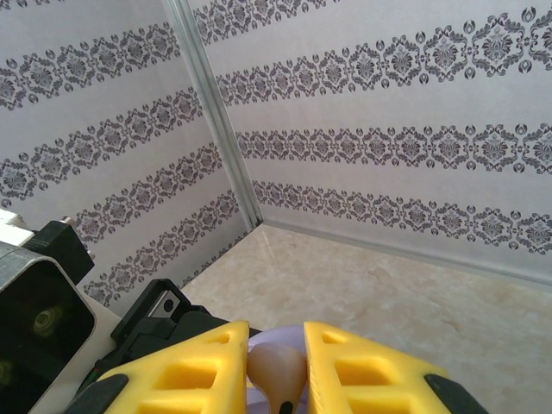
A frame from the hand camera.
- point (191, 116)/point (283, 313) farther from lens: Point (191, 116)
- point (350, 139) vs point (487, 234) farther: Point (350, 139)
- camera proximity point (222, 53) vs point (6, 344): Point (6, 344)
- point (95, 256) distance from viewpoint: 67.4 centimetres
